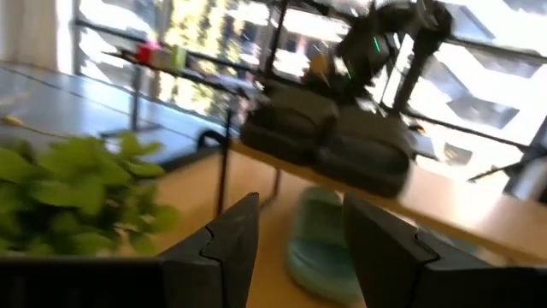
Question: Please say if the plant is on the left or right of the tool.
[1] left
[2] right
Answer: [1] left

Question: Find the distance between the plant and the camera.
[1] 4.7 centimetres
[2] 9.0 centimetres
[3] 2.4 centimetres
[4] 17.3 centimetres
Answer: [4] 17.3 centimetres

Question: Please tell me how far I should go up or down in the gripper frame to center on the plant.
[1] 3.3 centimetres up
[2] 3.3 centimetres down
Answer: [2] 3.3 centimetres down

